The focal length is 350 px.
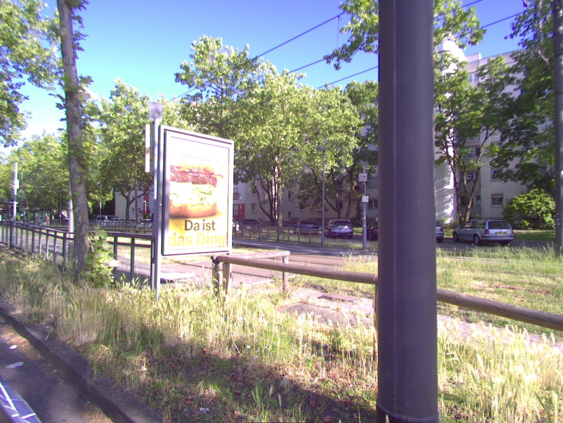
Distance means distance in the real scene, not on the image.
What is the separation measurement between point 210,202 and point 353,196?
38.1 meters

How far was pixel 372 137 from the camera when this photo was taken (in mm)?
34063

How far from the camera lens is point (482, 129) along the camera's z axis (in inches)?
1239

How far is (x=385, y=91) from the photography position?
6.87 ft

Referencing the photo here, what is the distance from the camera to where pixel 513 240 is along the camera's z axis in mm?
19003

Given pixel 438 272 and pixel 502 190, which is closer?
pixel 438 272

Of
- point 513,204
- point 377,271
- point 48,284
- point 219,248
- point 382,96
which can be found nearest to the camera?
point 382,96

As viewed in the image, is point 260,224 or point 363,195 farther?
point 363,195

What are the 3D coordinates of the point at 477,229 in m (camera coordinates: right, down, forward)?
(11.12, 1.00, 20.05)

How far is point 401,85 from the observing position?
1964mm

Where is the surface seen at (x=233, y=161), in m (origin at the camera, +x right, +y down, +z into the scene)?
(-0.87, -0.87, 6.33)

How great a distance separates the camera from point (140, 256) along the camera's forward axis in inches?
499

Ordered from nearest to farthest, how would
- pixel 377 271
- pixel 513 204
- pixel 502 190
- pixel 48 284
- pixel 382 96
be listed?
pixel 382 96 < pixel 48 284 < pixel 377 271 < pixel 513 204 < pixel 502 190

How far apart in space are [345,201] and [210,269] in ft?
117

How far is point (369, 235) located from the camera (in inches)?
976

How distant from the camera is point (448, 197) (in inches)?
1465

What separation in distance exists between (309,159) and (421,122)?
29299 mm

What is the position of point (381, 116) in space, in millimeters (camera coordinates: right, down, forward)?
(594, -549, 2099)

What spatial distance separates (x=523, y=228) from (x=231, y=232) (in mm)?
35056

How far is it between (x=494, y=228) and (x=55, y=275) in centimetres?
2002

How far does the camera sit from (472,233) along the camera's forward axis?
68.7 feet

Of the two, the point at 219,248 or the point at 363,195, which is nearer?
the point at 219,248

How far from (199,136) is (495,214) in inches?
1592
